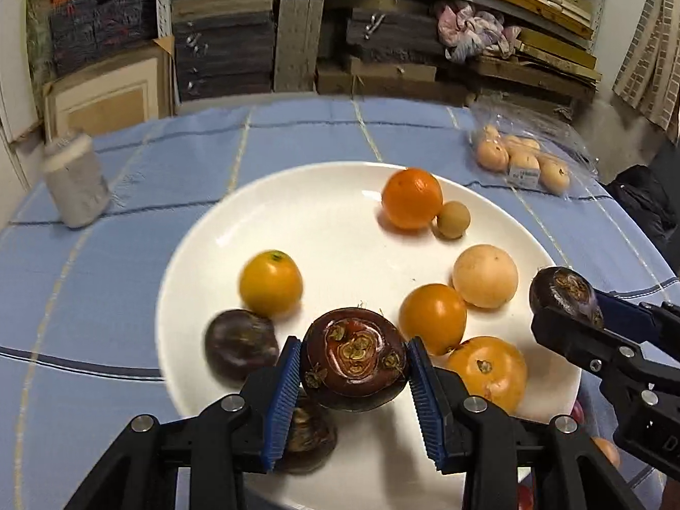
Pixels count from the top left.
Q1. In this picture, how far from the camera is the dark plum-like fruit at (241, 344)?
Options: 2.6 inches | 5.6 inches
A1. 5.6 inches

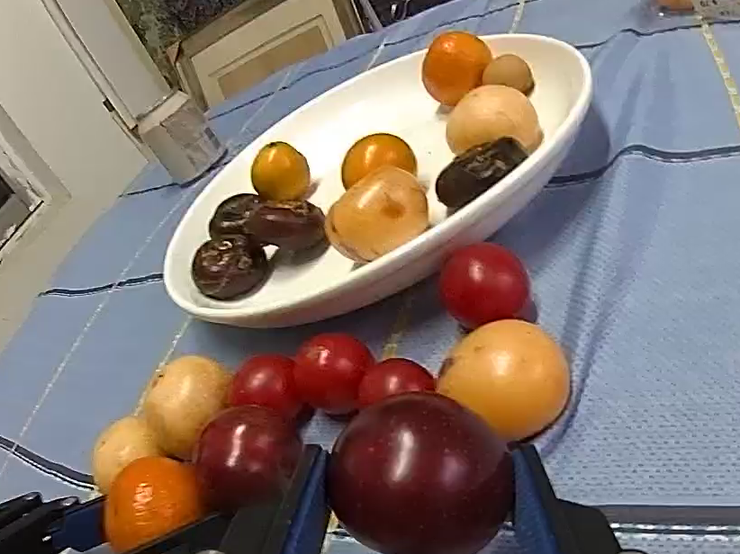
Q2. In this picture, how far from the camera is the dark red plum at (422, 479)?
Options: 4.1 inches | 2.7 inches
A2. 4.1 inches

